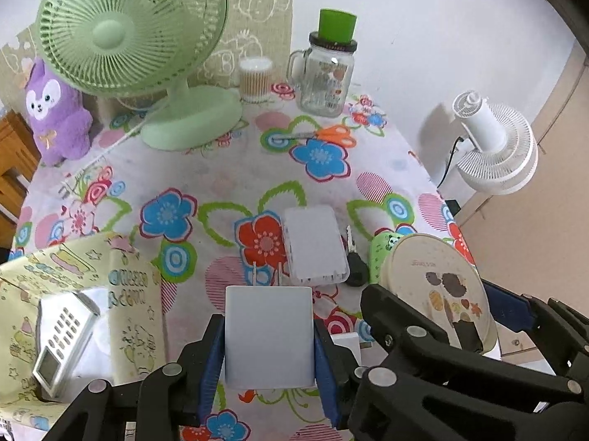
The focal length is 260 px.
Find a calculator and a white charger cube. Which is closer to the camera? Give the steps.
Calculator: pixel (75, 316), depth: about 21.0 cm
White charger cube: pixel (268, 320), depth: about 10.3 cm
Comparison: 10.3 < 21.0
Closer to the camera: white charger cube
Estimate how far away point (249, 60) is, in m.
0.334
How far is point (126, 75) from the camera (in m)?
0.185
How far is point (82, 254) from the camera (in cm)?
17.8
